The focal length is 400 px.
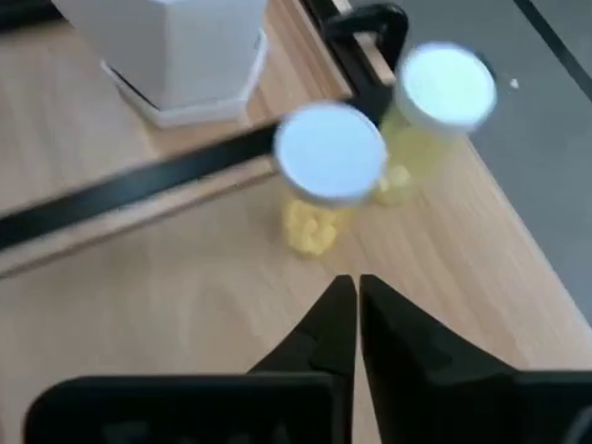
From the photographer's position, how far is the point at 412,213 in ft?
0.514

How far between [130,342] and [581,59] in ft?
6.157

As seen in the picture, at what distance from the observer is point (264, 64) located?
1.176ft

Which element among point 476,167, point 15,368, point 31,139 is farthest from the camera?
point 31,139

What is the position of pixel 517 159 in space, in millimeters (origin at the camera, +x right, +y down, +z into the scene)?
(749, -211, 1299)

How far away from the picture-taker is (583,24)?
4.969ft

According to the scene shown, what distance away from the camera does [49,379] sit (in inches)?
5.19

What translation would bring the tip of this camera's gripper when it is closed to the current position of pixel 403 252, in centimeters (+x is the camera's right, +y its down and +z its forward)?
(2.3, -0.7, 4.3)

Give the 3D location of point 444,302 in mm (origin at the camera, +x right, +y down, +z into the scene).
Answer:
(55, 30, 145)

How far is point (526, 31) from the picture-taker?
1.489m

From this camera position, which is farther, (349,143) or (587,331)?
(587,331)

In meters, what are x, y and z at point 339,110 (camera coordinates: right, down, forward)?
(0.011, -0.028, 0.101)

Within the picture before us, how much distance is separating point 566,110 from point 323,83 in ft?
4.681

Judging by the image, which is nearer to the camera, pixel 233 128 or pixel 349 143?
pixel 349 143

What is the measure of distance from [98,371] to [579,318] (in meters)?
0.174

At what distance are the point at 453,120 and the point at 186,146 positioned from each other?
263 mm

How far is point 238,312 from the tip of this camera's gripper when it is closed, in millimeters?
52

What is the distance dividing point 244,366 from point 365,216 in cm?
7.0

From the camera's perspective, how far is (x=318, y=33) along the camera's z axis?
374 millimetres

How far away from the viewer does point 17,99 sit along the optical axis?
1.101 feet

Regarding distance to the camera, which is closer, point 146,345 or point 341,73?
point 146,345

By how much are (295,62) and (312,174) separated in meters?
0.297

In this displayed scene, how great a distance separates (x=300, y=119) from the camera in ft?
0.328

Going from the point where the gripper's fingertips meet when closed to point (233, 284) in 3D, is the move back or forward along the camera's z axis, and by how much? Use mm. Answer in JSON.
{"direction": "forward", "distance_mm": 36}

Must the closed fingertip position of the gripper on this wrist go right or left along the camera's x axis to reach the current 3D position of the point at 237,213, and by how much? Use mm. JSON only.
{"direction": "left", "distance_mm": 40}

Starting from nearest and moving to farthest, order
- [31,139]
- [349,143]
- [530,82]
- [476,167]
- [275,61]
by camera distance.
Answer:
[349,143]
[476,167]
[31,139]
[275,61]
[530,82]

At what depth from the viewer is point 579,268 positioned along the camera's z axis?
3.875ft
